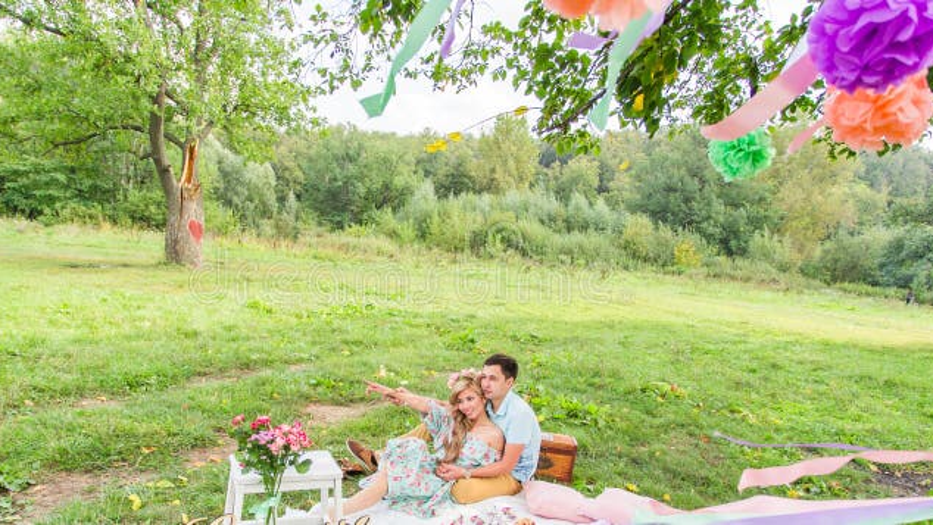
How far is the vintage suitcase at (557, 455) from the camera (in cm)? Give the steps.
Opposite edges: (561, 434), (554, 481)
True span: about 32.1 cm
Span in the image = sqrt((561 - 554)^2 + (481 - 434)^2) = 48 px
Focal length: about 580 px
Depth = focal length * true span / span in the image = 580 * 32.1 / 48 = 387.9 cm
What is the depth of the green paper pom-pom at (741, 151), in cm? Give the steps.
Opposite edges: (711, 164), (775, 148)
True span: about 20.5 cm
Span in the image = sqrt((775 - 711)^2 + (164 - 148)^2) = 66 px
Depth = focal length * true span / span in the image = 580 * 20.5 / 66 = 180.2 cm
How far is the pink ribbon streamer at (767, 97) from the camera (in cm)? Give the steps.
Opposite edges: (706, 138), (812, 60)
True span: about 18.2 cm
Span in the image = sqrt((812 - 706)^2 + (138 - 60)^2) = 132 px
Depth = focal length * true span / span in the image = 580 * 18.2 / 132 = 80.0 cm
